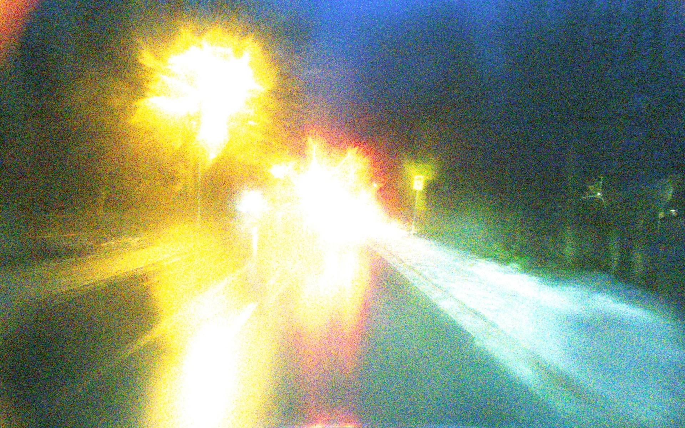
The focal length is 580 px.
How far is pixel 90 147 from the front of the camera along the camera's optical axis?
73.6 ft

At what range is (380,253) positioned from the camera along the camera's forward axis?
20.5 m

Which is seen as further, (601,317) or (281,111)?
(281,111)

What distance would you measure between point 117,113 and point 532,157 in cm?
2051

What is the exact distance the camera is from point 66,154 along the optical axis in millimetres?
21626

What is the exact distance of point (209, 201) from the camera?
37683mm

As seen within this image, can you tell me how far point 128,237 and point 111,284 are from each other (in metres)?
10.8

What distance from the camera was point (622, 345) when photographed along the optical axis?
20.9 feet

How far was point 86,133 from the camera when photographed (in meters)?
19.3

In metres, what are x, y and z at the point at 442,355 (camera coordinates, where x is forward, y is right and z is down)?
(6.23, 1.02, 1.50)

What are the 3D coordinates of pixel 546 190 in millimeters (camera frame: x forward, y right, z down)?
(25586, 8828, -849)

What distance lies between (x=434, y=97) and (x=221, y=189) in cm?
1515

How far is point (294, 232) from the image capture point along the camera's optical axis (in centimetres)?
2268

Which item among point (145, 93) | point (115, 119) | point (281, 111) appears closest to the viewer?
point (115, 119)

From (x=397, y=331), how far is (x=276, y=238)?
171 ft

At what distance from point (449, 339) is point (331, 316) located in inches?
80.0

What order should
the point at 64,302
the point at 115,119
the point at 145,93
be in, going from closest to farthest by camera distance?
the point at 64,302 → the point at 115,119 → the point at 145,93

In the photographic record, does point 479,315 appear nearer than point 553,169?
Yes

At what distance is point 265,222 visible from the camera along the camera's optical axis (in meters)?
58.5

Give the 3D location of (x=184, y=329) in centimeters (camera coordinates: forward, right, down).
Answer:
(730, -208, 143)

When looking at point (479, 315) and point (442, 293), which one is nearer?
point (479, 315)

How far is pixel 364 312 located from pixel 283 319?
4.29 feet

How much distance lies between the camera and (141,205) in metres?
22.7
